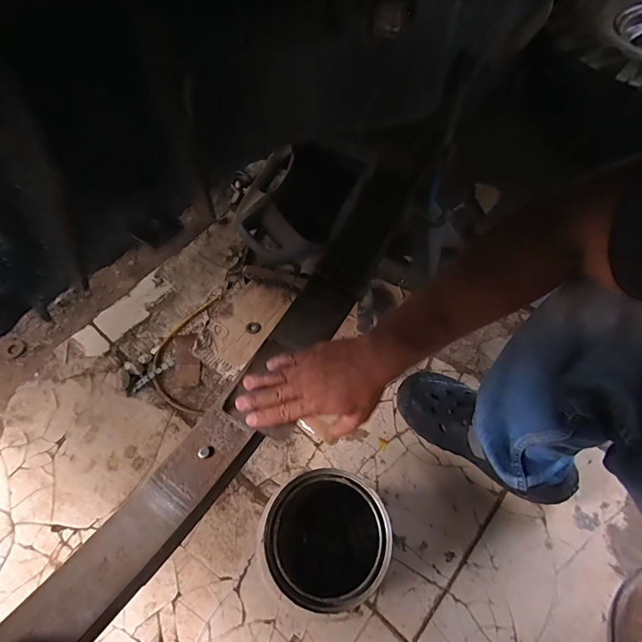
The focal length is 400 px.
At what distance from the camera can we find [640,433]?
0.964ft

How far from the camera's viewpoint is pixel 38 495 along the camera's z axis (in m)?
0.68

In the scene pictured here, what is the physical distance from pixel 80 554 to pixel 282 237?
0.65 m

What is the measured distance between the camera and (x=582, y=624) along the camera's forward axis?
522 millimetres

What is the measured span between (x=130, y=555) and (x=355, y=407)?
0.26m

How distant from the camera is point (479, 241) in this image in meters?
0.89

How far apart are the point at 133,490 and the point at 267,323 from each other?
0.38m

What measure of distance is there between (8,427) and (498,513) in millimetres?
867

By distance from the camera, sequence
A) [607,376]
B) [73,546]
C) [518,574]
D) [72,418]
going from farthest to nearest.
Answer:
[72,418] → [73,546] → [518,574] → [607,376]

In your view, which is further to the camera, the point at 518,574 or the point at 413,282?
the point at 413,282

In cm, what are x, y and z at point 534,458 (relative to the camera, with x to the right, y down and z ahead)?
(28.4, 18.2, 52.8)

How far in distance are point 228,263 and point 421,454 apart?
1.874 ft

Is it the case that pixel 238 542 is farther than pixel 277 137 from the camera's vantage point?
No

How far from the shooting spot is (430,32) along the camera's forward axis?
388mm

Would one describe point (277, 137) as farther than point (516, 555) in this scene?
Yes

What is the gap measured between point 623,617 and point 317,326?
1.758 feet

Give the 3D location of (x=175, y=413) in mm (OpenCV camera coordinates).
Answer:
(-268, 170, 731)

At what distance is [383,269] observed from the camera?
86.4 centimetres

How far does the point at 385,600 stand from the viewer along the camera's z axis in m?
0.56

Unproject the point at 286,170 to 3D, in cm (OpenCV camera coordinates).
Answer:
(-7.2, -31.6, 83.5)

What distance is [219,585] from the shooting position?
1.952 ft

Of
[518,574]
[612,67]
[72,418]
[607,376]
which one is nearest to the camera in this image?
[607,376]

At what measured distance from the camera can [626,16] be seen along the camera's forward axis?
40.59 inches
